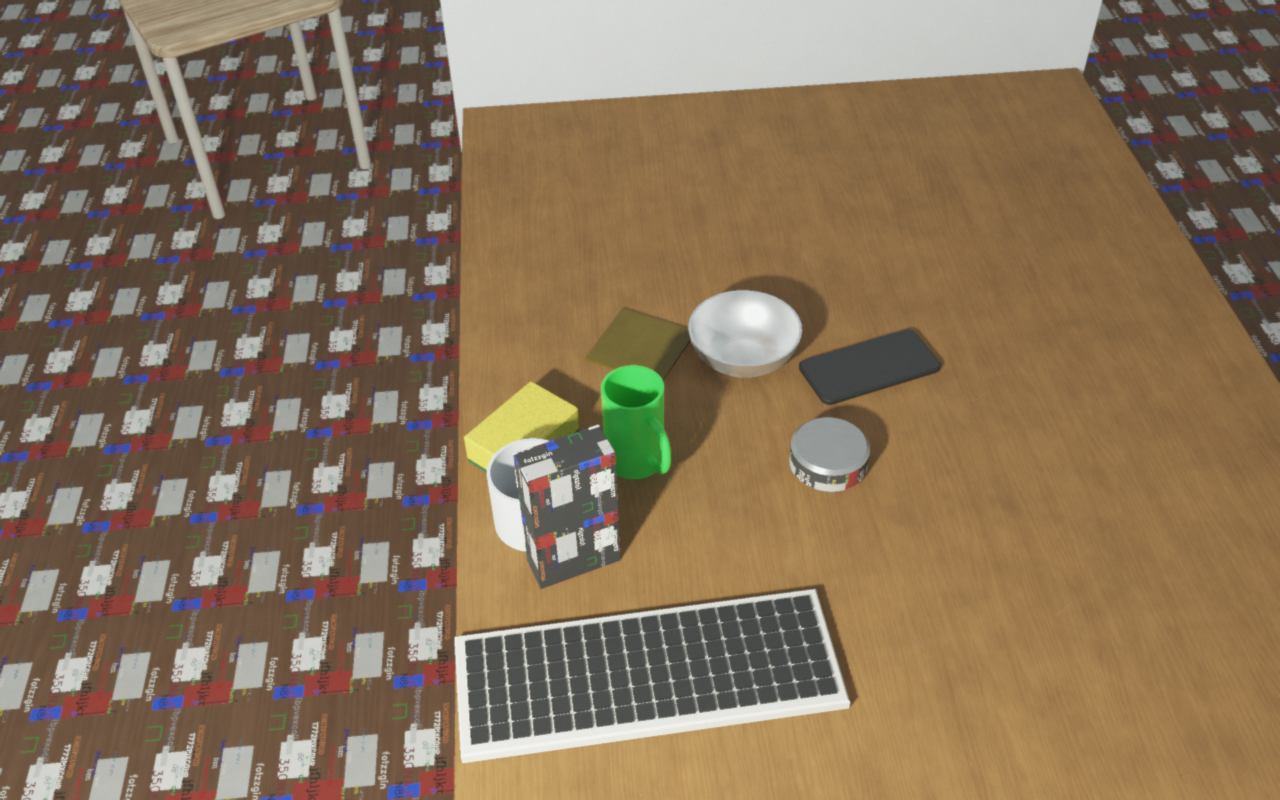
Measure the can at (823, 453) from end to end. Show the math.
True span ≈ 8.3 cm
Edges: (790, 449), (868, 460)
Span in pixels = √((868 − 790)² + (460 − 449)²) = 79 px
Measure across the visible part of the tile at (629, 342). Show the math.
True span ≈ 9.9 cm
Edges: (603, 334), (678, 357)
Span in pixels = √((678 − 603)² + (357 − 334)²) = 78 px
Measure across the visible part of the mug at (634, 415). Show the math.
True span ≈ 12.3 cm
Edges: (629, 366), (641, 478)
Span in pixels = √((641 − 629)² + (478 − 366)²) = 113 px
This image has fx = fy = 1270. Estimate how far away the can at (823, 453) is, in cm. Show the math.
Depth = focal length × true span / span in pixels = 1270 × 8.3 / 79 = 133.4 cm
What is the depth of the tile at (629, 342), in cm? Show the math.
Depth = focal length × true span / span in pixels = 1270 × 9.9 / 78 = 161.2 cm
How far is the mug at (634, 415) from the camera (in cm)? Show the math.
Depth = focal length × true span / span in pixels = 1270 × 12.3 / 113 = 138.2 cm
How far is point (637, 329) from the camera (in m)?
1.546
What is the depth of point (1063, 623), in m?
1.238
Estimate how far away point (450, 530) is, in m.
2.360
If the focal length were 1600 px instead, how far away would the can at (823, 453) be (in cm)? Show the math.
Depth = focal length × true span / span in pixels = 1600 × 8.3 / 79 = 168.1 cm
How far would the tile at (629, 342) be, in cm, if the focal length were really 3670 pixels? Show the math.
Depth = focal length × true span / span in pixels = 3670 × 9.9 / 78 = 465.8 cm
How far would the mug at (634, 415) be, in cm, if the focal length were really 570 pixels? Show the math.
Depth = focal length × true span / span in pixels = 570 × 12.3 / 113 = 62.0 cm
